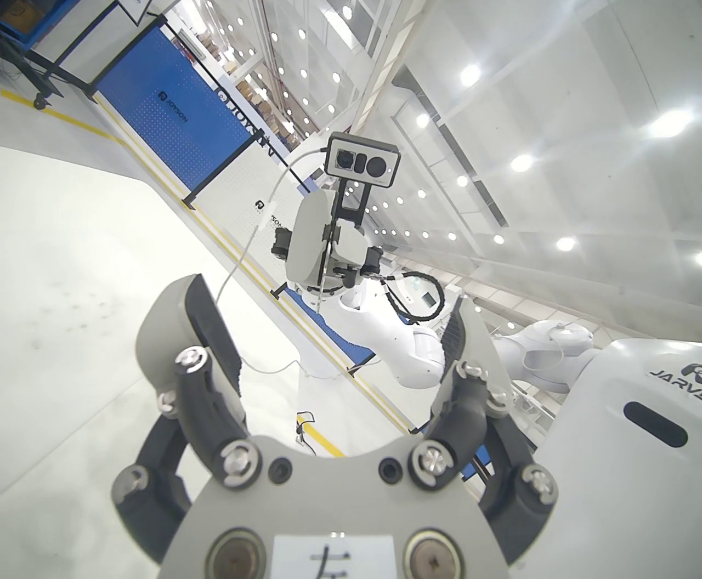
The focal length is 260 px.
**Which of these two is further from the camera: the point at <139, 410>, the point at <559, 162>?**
I'd go with the point at <559, 162>.

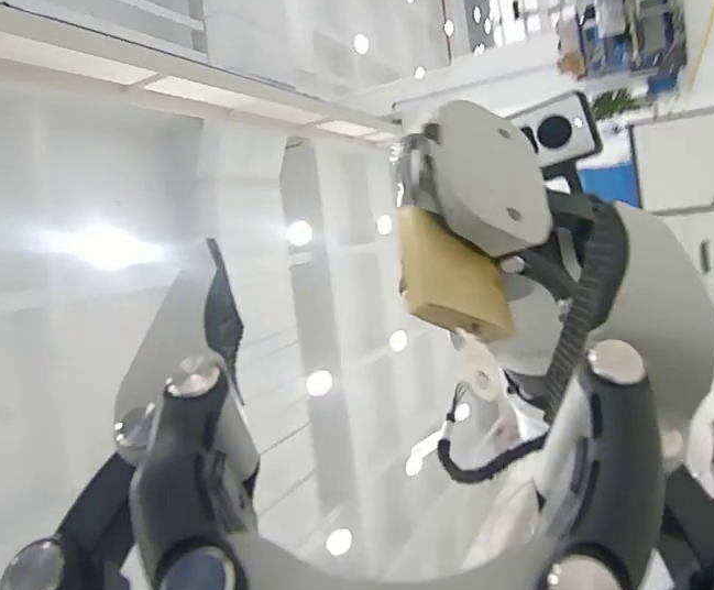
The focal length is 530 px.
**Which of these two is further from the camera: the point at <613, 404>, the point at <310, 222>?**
I'd go with the point at <310, 222>.

